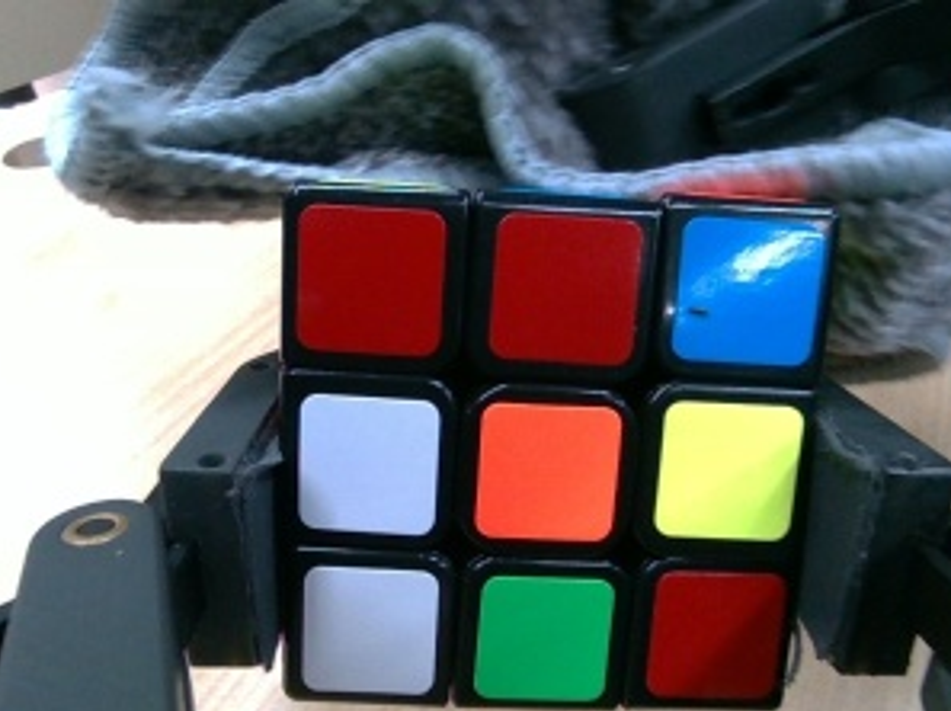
width of the colour puzzle cube at column 555, row 344?

Approximately 2.4 inches.

Give me the depth of the grey knitted cloth at column 331, row 88.

Approximately 3.8 inches.

how far away is the colour puzzle cube at column 555, row 344 from the camera in this shot

Approximately 3.1 inches.

